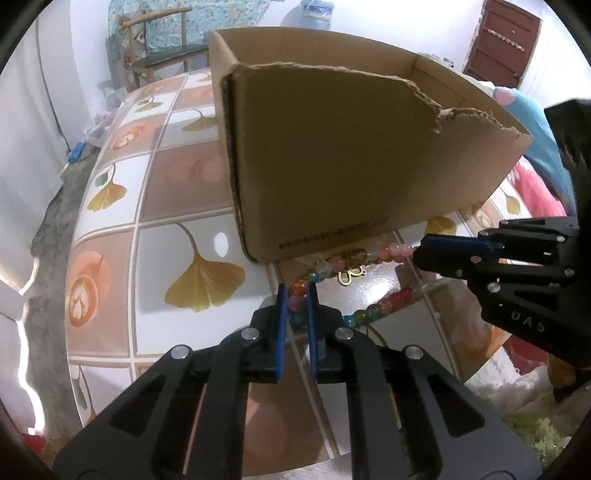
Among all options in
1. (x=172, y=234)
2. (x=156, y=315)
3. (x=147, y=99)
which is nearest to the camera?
(x=156, y=315)

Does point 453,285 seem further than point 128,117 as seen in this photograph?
No

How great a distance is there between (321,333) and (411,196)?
0.098 metres

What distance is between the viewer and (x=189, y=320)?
11.2cm

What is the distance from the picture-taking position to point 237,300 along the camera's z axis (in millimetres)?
123

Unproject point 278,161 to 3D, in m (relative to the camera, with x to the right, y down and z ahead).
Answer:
(-0.007, -0.024, 0.073)

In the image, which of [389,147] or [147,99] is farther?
[147,99]

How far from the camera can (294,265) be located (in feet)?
0.463

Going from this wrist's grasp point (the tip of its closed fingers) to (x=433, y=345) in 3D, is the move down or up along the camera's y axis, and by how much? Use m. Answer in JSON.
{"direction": "down", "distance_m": 0.038}

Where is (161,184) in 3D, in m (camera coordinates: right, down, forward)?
(-0.118, -0.043, 0.166)

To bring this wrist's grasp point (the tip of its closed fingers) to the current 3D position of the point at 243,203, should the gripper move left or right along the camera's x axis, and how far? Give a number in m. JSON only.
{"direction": "left", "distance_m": 0.021}

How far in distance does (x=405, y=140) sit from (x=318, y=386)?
0.126 m

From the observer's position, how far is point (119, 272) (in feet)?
0.387

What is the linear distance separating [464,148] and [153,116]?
344mm

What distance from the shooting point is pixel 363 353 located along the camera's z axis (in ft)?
0.217

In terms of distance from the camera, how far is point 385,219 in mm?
140

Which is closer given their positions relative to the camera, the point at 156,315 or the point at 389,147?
the point at 389,147

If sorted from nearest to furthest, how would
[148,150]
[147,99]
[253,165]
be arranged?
[253,165]
[148,150]
[147,99]

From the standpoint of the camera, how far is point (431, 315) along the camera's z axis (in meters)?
0.129

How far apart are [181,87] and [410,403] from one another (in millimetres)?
467

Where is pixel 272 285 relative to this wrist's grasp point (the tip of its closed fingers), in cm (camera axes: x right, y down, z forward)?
(-1.5, -0.4, 0.1)

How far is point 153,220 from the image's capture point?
0.477ft

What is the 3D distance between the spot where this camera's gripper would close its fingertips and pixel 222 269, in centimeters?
4.8

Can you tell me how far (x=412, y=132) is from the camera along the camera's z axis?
77mm

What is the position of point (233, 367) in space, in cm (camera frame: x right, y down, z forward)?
(-2.0, 4.1, 6.0)

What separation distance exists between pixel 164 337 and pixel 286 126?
0.404ft

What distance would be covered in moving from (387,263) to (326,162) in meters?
0.098
